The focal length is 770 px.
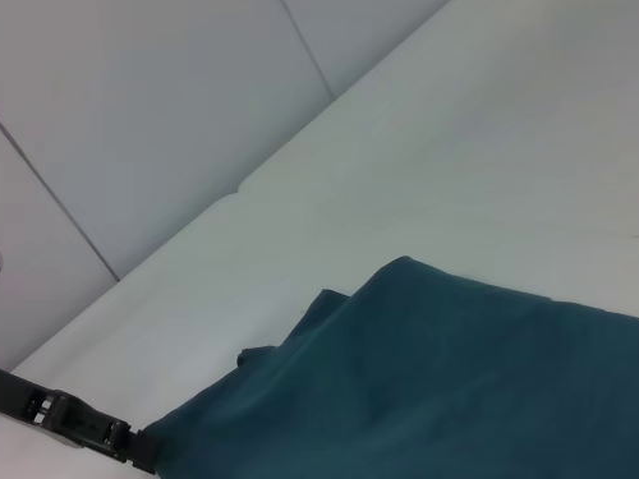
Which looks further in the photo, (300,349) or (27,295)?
(27,295)

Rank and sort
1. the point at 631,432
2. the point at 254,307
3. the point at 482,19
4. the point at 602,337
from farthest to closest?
1. the point at 482,19
2. the point at 254,307
3. the point at 602,337
4. the point at 631,432

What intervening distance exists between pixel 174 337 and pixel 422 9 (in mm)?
663

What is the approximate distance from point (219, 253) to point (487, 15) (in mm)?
482

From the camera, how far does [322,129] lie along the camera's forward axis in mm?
997

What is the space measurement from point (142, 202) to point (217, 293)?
0.796 ft

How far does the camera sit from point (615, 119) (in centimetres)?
64.6

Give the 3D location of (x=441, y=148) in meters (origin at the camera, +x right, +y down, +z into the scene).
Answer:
(0.121, -0.090, 0.772)

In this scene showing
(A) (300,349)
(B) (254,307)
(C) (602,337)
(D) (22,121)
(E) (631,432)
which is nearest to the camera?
(E) (631,432)

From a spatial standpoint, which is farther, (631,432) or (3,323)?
(3,323)

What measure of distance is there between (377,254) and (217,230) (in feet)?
0.961

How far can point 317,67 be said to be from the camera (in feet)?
3.500

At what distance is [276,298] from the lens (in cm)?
69.7

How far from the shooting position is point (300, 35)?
1.042 meters

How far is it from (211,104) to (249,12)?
0.423 feet

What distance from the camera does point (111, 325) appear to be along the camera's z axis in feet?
2.748

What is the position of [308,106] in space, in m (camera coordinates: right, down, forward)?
(-0.015, -0.184, 1.070)

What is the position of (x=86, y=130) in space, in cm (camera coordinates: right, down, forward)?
(-27.4, -12.8, 90.4)

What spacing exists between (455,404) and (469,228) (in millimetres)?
193

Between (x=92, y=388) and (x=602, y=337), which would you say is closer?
(x=602, y=337)

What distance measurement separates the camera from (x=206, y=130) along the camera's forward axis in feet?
3.244

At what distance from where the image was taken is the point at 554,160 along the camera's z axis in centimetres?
64.3

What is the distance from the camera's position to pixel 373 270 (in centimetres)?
64.6
